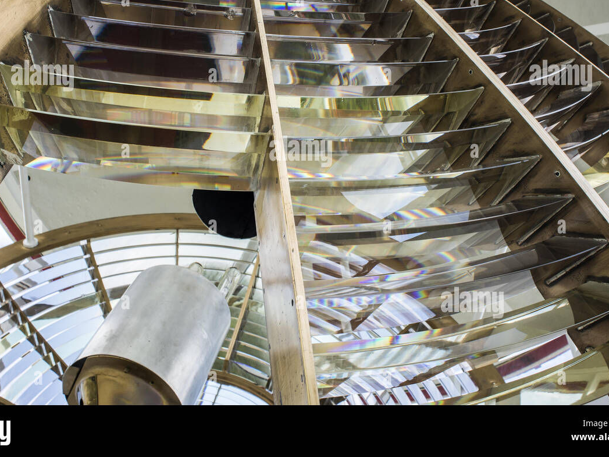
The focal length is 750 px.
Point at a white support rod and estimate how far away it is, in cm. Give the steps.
Location: (26, 209)
Edge pixels: (21, 165), (31, 247)
Span in the image = sqrt((31 - 21)**2 + (247 - 165)**2) = 83 px
Real span ~ 21.4 cm
Depth = focal length * real span / span in the image = 750 * 21.4 / 83 = 193.4 cm
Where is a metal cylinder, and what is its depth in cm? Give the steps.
Location: (153, 343)
Edge pixels: (70, 403), (218, 290)
Span in the image = sqrt((218 - 70)**2 + (403 - 290)**2) = 186 px
Real span ~ 29.2 cm
Depth = focal length * real span / span in the image = 750 * 29.2 / 186 = 117.7 cm
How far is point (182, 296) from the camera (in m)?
1.25
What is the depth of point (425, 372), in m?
0.77
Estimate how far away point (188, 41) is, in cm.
105.6
